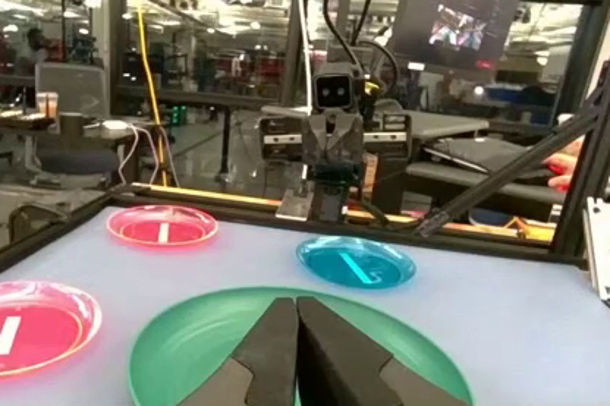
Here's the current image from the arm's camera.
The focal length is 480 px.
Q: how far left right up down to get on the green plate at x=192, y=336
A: 6.0 cm left, 17.3 cm down
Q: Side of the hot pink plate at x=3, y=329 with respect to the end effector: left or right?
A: left
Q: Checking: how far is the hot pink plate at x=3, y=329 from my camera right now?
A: approximately 41.4 cm
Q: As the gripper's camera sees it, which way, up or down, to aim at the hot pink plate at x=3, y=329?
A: down
